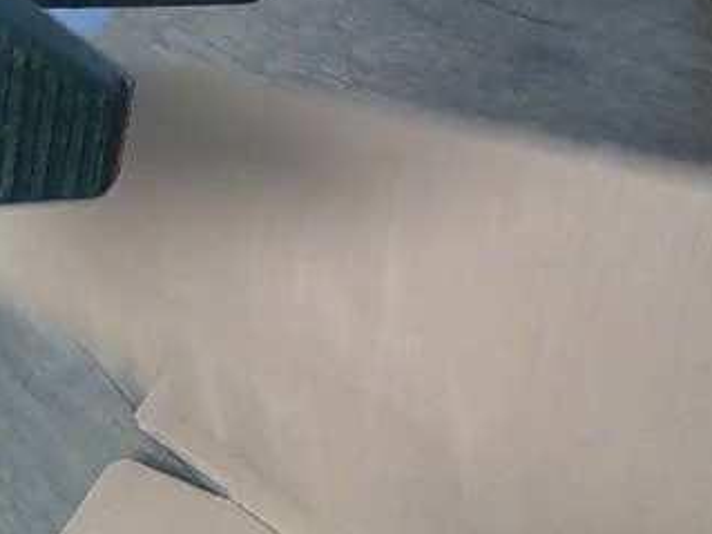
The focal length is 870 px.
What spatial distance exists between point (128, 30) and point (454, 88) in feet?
0.903

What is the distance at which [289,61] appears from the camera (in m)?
0.484

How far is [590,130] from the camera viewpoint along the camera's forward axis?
14.24 inches

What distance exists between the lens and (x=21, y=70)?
9.4 cm

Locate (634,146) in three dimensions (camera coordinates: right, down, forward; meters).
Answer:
(0.109, -0.047, 0.347)

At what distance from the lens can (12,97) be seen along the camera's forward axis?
0.314ft

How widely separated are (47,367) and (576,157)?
0.274 metres

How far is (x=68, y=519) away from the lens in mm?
371

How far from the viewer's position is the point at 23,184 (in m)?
0.102

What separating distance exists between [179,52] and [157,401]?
0.248 metres

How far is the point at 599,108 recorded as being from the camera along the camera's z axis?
1.203 feet

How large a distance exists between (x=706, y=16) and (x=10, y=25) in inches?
13.34

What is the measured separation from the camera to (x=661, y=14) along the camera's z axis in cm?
38.0

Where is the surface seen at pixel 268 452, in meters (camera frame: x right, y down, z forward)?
(-0.035, 0.074, 0.343)

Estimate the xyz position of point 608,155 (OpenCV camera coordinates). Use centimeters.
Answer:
(10.0, -4.4, 35.1)

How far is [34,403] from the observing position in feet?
1.388
